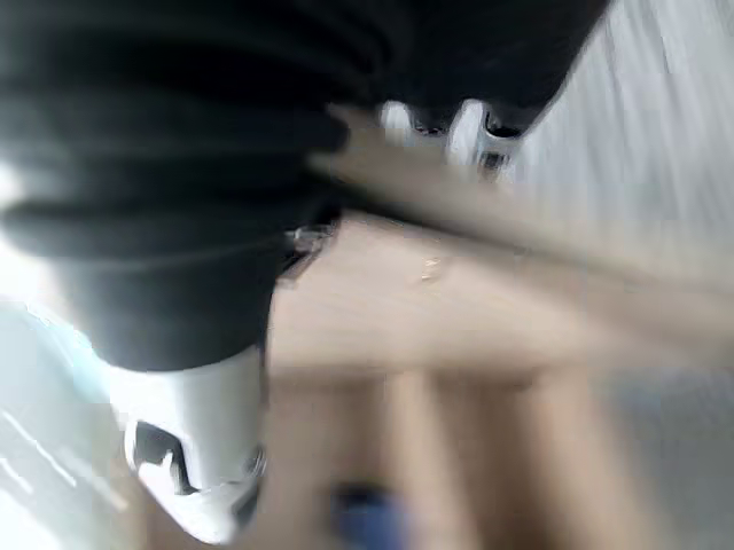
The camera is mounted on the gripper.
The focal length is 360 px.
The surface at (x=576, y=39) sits 6.7 cm from the camera.
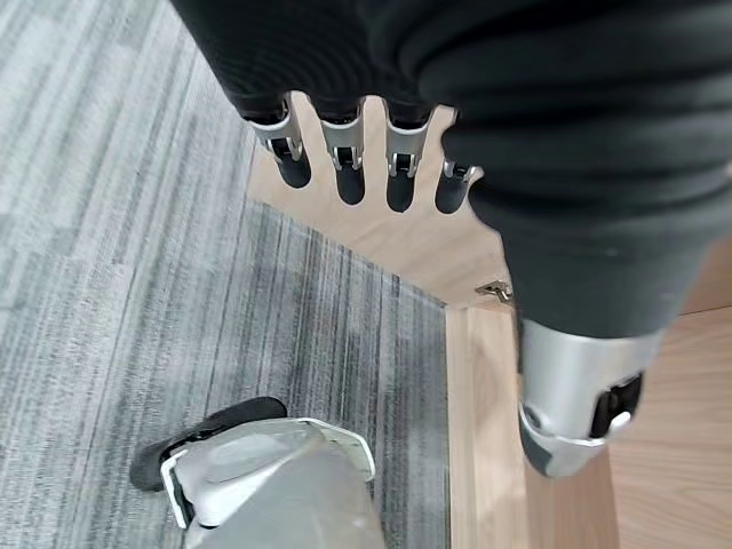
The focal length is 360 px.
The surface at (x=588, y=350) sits 7.2 cm from the camera.
